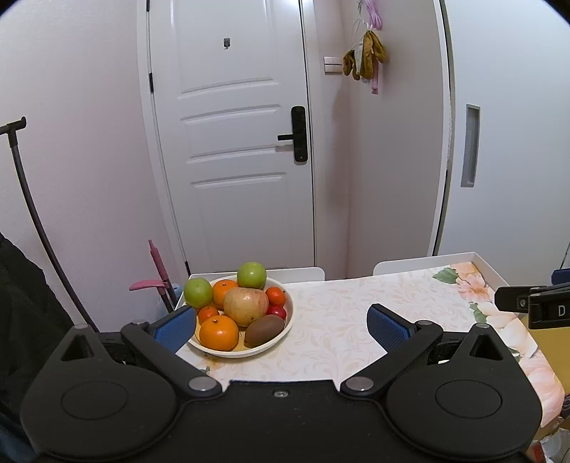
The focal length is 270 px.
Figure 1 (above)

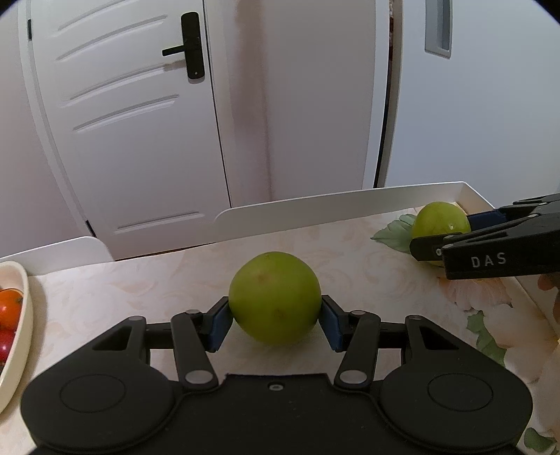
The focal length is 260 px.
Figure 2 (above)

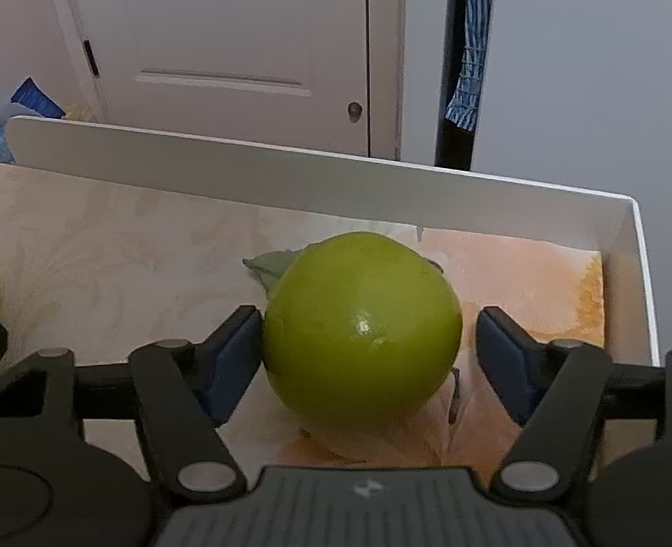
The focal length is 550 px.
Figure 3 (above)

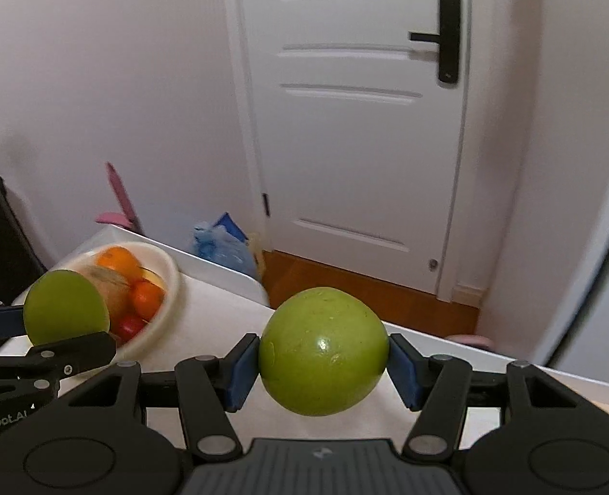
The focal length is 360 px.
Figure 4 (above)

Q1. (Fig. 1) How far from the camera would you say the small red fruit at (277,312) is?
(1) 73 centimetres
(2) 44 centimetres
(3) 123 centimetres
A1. 2

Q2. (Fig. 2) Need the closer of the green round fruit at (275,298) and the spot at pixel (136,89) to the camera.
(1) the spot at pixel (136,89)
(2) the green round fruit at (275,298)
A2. 2

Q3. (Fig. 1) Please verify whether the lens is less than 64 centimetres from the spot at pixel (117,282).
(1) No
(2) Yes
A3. 1

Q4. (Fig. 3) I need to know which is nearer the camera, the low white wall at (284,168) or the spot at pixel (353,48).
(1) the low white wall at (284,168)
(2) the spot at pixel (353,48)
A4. 1

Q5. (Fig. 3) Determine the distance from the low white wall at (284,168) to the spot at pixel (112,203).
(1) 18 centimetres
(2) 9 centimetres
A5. 2

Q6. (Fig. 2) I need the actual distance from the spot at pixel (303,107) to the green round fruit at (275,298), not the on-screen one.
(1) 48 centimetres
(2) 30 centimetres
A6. 1

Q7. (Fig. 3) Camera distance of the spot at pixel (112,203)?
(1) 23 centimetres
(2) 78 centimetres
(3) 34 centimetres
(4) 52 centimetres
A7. 1

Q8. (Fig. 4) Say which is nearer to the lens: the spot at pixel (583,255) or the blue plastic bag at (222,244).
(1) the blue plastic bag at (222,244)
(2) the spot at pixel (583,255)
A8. 2

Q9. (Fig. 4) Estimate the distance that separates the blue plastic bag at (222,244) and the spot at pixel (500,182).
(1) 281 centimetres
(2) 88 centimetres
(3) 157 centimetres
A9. 2

